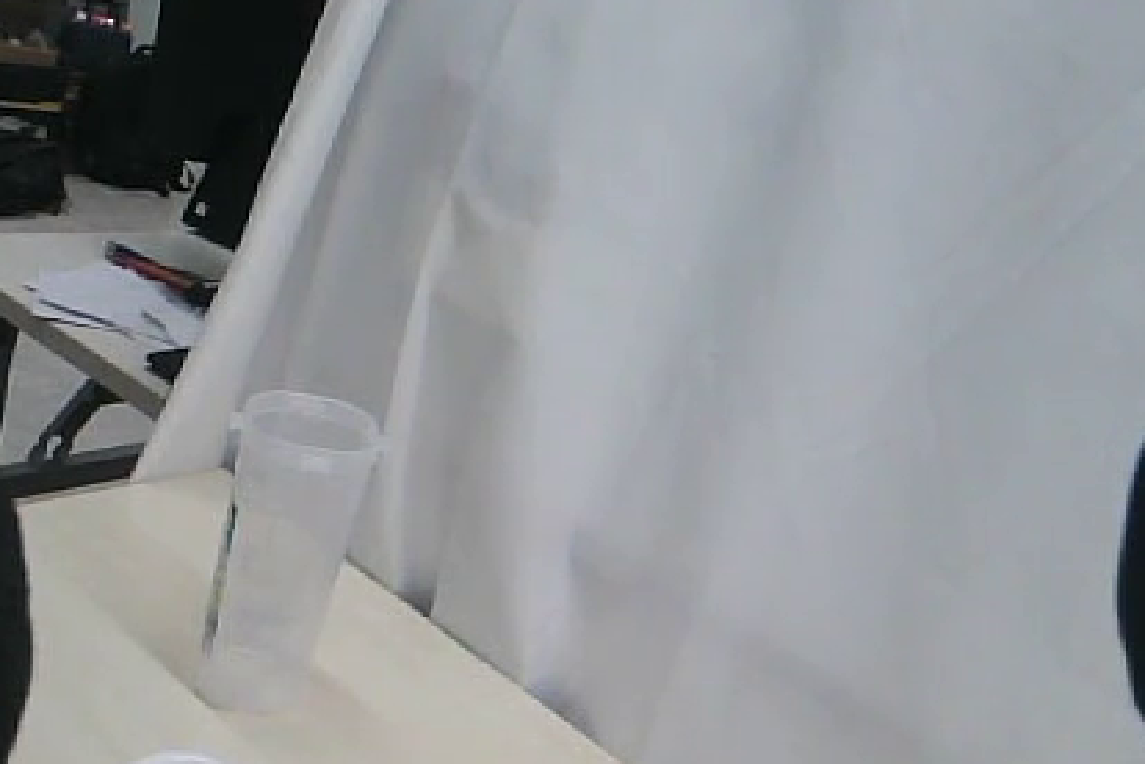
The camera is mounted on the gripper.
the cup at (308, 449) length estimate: 19cm
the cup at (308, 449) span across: 7cm
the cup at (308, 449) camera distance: 79cm
